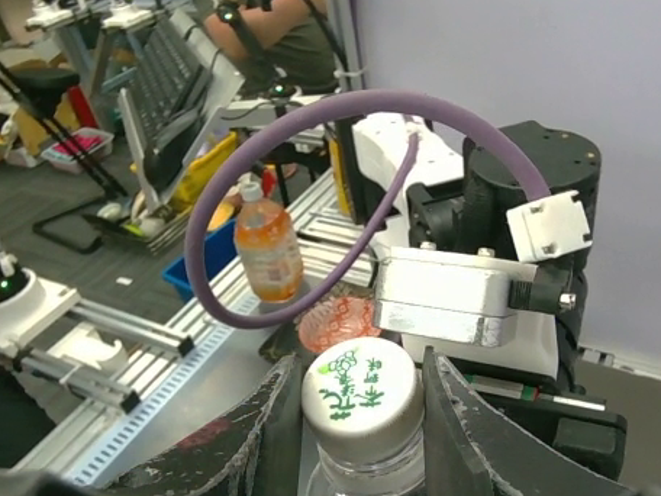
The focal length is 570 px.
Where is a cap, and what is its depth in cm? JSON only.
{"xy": [361, 398], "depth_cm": 13.0}
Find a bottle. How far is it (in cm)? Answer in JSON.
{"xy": [265, 235], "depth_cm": 87.5}
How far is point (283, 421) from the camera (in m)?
0.11
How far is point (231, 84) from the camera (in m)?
0.63
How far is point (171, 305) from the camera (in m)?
2.20
